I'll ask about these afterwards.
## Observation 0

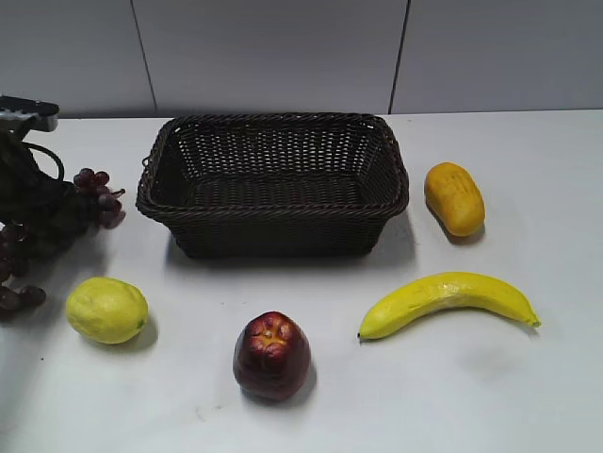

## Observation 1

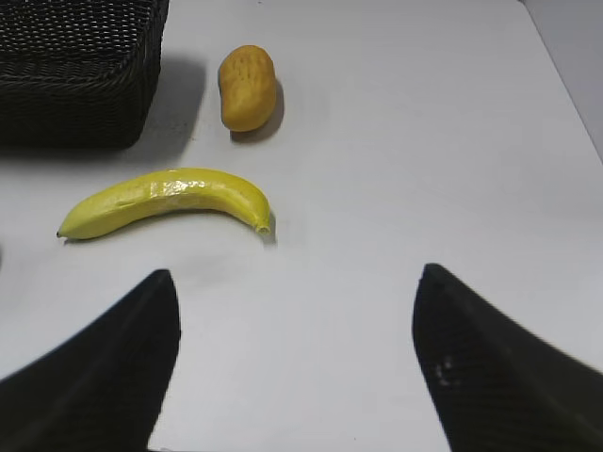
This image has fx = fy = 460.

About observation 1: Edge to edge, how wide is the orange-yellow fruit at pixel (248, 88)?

Just about 6 centimetres.

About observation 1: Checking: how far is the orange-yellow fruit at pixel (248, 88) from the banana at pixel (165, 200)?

It's about 15 centimetres.

